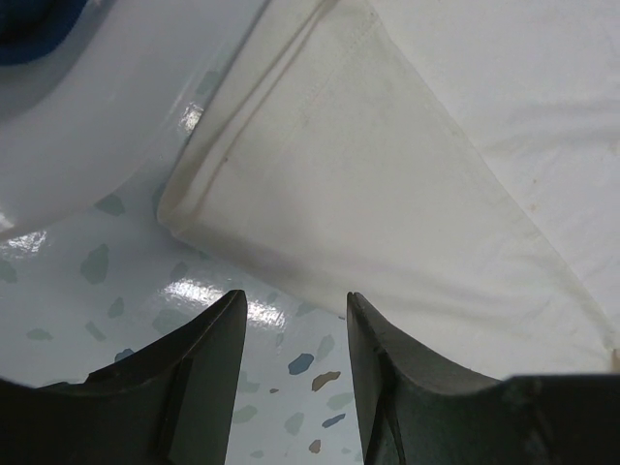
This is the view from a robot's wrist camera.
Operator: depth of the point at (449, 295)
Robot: Somewhere near 24.9 centimeters.
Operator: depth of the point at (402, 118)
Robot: Somewhere near 19.5 centimeters.
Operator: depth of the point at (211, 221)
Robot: Somewhere near 16.8 centimeters.
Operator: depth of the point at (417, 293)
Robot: Somewhere near 23.5 centimeters.
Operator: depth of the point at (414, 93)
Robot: Somewhere near 19.4 centimeters.
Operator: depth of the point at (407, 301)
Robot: Somewhere near 23.3 centimeters.
